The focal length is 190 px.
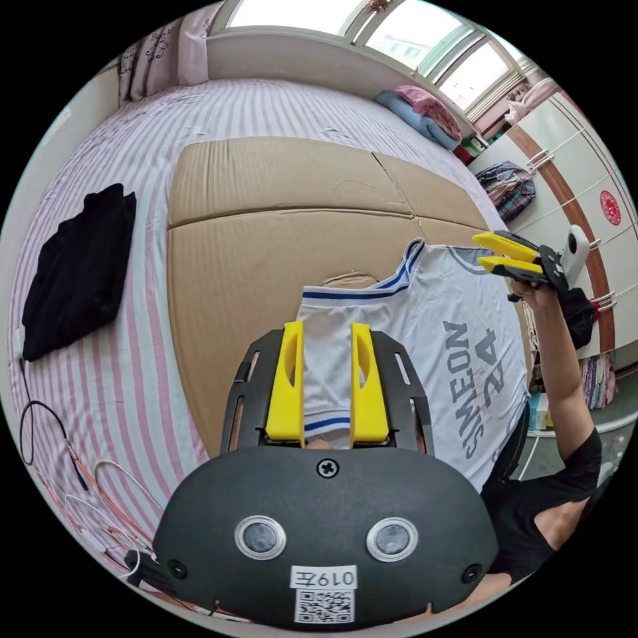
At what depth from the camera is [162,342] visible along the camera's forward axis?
266 mm

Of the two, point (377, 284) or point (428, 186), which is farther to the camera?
point (428, 186)

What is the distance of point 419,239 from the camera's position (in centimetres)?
47.1

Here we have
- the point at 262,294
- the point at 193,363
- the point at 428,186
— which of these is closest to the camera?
the point at 193,363

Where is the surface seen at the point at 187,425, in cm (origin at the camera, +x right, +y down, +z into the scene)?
(-23.4, 17.7, 24.7)

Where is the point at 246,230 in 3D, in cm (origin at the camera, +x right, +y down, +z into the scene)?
(-15.9, -19.8, 35.1)

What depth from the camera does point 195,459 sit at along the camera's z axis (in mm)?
235

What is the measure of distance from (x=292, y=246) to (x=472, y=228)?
3.473 feet

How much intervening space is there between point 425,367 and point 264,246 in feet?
1.52

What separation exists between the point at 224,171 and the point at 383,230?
47.9cm

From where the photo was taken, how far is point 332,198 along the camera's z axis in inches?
17.66

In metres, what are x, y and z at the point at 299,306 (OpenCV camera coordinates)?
(-0.041, -0.033, 0.352)

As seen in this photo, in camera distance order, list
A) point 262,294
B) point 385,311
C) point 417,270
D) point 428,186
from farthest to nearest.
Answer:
point 428,186, point 417,270, point 385,311, point 262,294

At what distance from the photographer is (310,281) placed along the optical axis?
0.37 m

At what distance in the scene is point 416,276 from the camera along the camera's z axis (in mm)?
471

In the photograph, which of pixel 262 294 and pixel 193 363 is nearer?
pixel 193 363

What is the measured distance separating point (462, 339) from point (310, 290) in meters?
0.51

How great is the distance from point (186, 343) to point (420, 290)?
0.56 meters

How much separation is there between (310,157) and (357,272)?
0.44 m

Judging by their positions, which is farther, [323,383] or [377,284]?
[377,284]

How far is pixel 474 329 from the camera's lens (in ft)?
1.75

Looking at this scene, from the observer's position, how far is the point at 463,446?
41.3 cm

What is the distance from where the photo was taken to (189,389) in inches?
10.12
